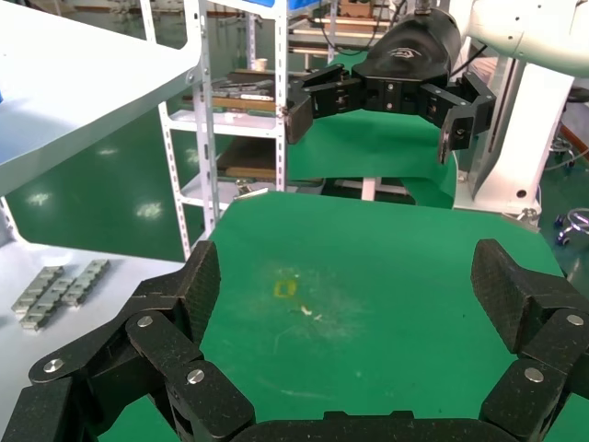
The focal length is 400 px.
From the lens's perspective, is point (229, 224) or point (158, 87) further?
point (229, 224)

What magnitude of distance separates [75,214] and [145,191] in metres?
0.540

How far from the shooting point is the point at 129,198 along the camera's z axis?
3.231 meters

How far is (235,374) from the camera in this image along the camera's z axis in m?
0.540

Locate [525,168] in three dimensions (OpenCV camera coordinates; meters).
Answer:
(1.655, -0.379, 2.766)

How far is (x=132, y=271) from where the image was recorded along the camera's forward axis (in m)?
0.981

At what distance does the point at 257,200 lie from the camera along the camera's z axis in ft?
3.100

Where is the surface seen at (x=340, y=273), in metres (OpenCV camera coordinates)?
(0.085, 0.096, 0.723)

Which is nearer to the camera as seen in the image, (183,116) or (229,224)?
(229,224)

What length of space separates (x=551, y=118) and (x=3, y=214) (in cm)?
300.5

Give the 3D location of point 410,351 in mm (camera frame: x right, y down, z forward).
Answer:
(171, 191, 574)

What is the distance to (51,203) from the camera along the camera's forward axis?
3123 mm

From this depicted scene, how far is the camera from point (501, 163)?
2799 millimetres

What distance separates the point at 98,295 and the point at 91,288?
0.031 meters

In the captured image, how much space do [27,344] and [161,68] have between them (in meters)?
0.589

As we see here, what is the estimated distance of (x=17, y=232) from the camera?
1116mm

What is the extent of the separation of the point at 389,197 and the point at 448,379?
2.187 metres

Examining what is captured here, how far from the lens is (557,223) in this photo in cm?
334.9

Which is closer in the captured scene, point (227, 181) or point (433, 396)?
point (433, 396)

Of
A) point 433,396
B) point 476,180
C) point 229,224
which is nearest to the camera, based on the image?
point 433,396

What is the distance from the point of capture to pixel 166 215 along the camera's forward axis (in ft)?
10.001

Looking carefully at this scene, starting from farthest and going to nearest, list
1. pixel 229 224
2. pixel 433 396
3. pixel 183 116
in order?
pixel 183 116
pixel 229 224
pixel 433 396

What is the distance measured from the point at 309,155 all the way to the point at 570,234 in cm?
261.6
